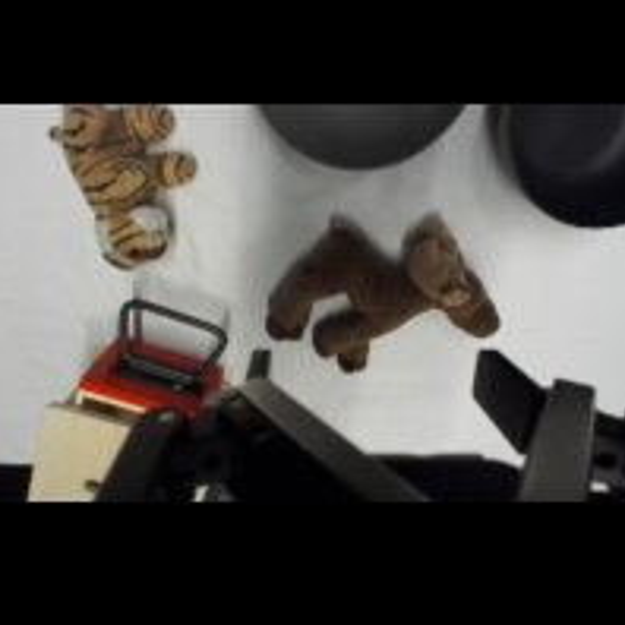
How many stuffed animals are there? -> There are two stuffed animals.
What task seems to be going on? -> Picking up a stuffed toy
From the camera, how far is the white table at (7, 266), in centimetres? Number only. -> 37.1
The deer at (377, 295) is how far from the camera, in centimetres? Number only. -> 35.4
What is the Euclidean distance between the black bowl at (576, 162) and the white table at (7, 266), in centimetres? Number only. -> 55.6
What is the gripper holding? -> The gripper isn't holding anything.
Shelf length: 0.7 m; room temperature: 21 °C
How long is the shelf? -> 0.7 m
